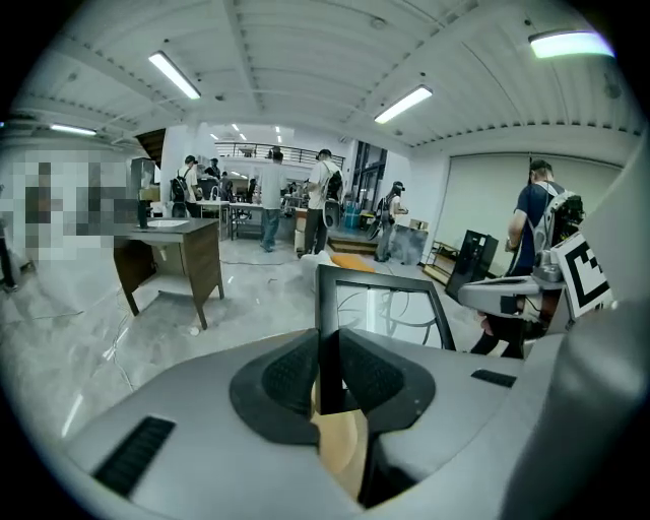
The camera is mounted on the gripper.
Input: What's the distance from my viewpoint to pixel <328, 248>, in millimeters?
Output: 3433
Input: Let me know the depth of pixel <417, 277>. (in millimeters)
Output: 2560
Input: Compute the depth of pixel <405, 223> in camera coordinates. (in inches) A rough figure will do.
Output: 146
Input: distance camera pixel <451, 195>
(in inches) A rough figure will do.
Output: 101
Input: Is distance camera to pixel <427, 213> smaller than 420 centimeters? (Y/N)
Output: Y.
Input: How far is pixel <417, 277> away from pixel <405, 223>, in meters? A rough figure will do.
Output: 1.73
